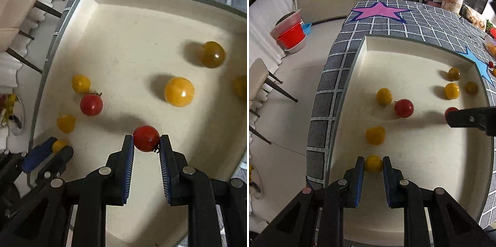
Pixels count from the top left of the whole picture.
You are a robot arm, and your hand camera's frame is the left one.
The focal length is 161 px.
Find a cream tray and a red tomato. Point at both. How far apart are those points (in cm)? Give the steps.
Cream tray: pixel (124, 26), depth ≈ 16.1 cm
Red tomato: pixel (146, 138), depth ≈ 11.5 cm
Difference across the image ≈ 11.1 cm
Depth difference = 16.1 − 11.5 = 4.6 cm
Distance = √(difference across the image² + depth difference²) = √(11.1² + 4.6²) = 12.0 cm
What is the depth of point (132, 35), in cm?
15.7
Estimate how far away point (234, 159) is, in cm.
9.6
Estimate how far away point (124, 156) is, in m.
0.090
